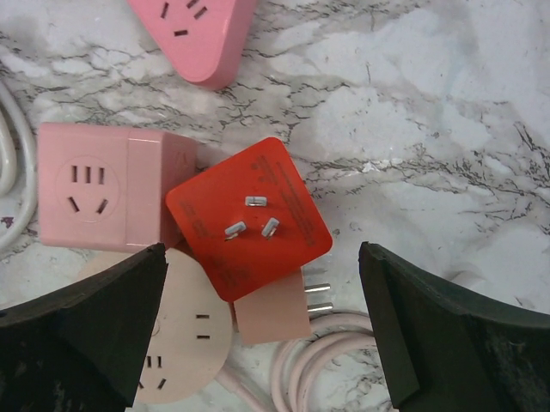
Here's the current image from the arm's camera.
[request] how far in front of the tool tip is the pink cube adapter at (106, 176), along the approach
Reply in plain English.
[reply] 3.0 centimeters in the pointing direction.
[request] If I wanted my jaws lined up with the pink cube adapter at (106, 176), how far would I slide sideways? Reply in plain English.
[reply] Roughly 7.3 centimeters to the left for the pink cube adapter at (106, 176).
